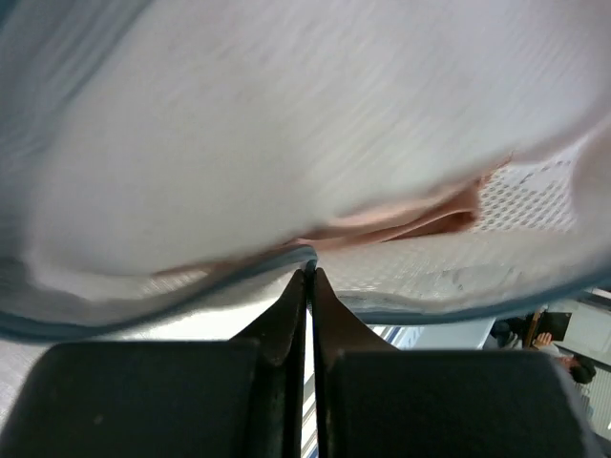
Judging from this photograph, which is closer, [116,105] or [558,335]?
[116,105]

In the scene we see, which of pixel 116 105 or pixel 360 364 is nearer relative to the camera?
pixel 360 364

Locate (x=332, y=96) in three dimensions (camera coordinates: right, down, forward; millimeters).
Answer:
(10, -59, 164)

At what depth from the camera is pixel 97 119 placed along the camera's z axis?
0.386 ft

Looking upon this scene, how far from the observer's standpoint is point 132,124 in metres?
0.13

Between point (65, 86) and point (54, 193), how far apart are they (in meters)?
0.03

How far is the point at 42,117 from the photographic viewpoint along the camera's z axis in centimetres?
10.6

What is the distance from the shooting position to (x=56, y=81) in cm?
10.6

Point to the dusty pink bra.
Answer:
[410, 224]

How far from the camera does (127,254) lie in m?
0.14

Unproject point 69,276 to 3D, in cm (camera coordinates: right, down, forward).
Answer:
(-8.4, 1.6, 12.8)

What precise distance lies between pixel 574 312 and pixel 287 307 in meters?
4.03

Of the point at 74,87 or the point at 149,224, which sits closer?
the point at 74,87

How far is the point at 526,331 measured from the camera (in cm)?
323.6

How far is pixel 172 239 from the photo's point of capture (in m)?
0.15

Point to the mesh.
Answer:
[286, 124]

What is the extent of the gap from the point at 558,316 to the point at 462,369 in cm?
392.9

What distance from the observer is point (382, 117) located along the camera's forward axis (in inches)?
6.88
